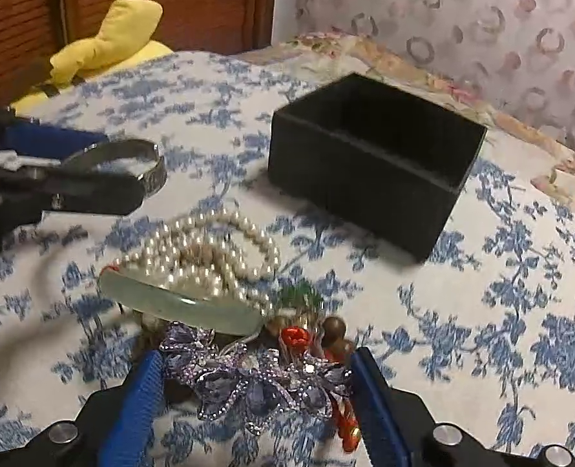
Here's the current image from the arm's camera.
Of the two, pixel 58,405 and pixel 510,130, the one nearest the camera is pixel 58,405.
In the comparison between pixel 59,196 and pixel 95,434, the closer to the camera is pixel 95,434.
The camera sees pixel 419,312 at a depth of 0.219 m.
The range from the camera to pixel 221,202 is 0.268 m.
